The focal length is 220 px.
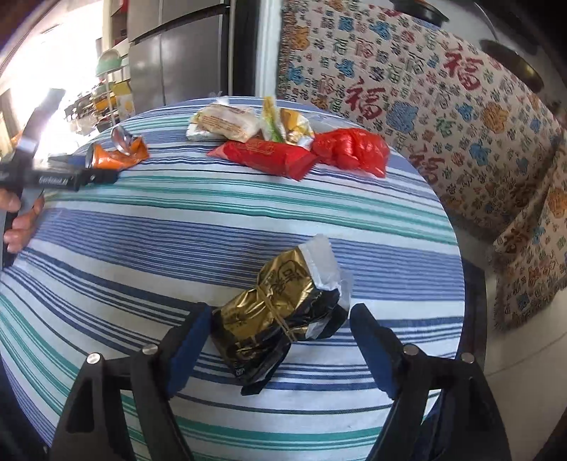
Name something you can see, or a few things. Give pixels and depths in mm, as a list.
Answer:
- crumpled gold-and-black foil packet (283, 305): 103 mm

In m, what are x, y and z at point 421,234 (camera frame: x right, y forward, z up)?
(0.142, 0.194, 0.011)

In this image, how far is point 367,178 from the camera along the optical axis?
9.52 inches

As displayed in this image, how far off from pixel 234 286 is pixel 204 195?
0.101 m

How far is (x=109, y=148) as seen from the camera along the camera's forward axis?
255mm

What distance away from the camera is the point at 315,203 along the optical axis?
0.205 metres

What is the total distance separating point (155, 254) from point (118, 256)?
0.122 feet

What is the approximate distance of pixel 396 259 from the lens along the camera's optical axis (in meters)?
0.169

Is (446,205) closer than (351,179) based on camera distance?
No

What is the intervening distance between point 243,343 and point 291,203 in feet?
0.443

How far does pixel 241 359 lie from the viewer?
0.345 feet

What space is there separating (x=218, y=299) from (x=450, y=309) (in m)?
0.187

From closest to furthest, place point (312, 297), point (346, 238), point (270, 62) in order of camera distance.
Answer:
point (312, 297), point (346, 238), point (270, 62)

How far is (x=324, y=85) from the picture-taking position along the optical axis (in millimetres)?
544

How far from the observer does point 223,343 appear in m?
0.110

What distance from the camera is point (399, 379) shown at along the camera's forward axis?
0.062m

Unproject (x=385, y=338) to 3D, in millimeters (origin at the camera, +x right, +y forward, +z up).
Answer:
(44, 81, -40)

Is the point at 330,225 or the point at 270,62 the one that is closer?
the point at 330,225
